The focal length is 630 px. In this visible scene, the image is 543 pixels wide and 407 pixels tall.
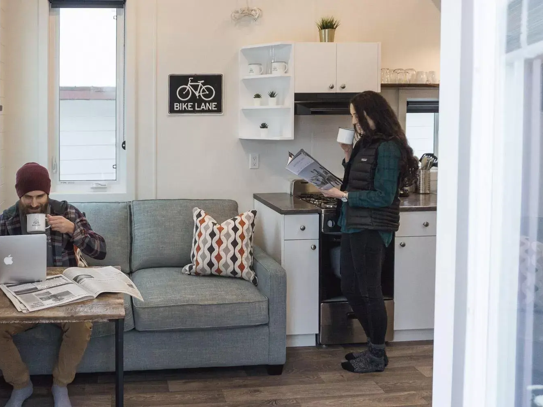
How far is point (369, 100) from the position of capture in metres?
3.25

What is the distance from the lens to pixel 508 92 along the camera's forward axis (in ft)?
2.96

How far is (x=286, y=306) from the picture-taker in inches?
136

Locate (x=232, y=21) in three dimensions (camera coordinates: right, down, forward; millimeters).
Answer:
(-264, -1231, 4291)

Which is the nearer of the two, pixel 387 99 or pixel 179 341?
pixel 179 341

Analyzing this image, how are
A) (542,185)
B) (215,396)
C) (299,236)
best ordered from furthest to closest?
(299,236), (215,396), (542,185)

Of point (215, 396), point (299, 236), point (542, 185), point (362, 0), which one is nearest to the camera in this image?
point (542, 185)

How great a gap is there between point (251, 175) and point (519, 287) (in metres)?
3.58

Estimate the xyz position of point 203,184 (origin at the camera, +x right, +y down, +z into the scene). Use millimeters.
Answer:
(-471, -128, 4381)

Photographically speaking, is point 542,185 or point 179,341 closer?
point 542,185

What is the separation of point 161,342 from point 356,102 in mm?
1594

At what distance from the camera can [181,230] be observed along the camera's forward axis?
401 centimetres

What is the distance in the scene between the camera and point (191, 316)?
3218 millimetres

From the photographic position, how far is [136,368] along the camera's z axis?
128 inches

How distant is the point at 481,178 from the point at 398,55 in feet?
12.2

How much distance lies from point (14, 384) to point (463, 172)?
2500mm

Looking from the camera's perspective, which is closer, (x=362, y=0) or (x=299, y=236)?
(x=299, y=236)

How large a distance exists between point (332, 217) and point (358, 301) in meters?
0.52

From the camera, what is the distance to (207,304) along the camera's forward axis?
3.24m

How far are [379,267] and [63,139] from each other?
2.28 m

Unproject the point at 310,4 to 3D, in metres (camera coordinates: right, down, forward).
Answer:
(0.27, -1.37, 4.35)

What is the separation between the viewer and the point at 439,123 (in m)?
1.01

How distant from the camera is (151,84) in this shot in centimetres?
424
